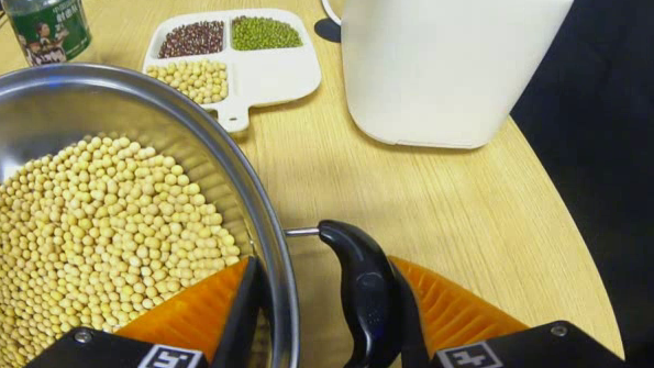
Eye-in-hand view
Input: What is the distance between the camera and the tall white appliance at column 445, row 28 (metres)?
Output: The depth is 0.148 metres.
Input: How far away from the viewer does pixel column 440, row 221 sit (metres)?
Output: About 0.196 metres from the camera.
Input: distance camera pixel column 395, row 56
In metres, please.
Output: 0.168 metres or so.
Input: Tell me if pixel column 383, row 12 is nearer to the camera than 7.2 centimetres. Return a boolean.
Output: false
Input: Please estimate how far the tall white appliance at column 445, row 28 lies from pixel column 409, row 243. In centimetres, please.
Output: That's roughly 12.3 centimetres.
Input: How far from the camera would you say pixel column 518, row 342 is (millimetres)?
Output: Depth: 72 millimetres.
